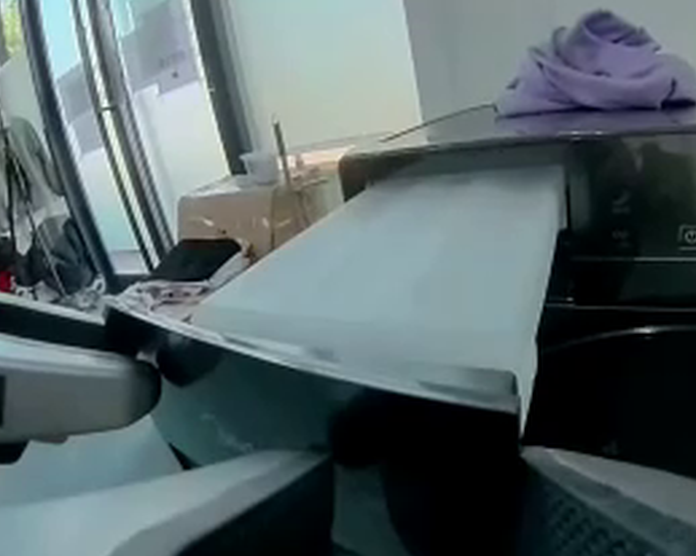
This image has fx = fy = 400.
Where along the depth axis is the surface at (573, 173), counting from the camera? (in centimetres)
Close to 24.7 centimetres.
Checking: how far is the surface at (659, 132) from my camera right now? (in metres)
It's 0.206 metres away.
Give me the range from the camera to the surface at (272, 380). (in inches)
Around 4.6 inches.
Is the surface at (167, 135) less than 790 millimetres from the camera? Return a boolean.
False
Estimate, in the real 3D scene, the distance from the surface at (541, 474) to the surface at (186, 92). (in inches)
It comes to 82.4 inches.
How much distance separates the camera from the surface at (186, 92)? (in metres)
It's roughly 1.782 metres from the lens.
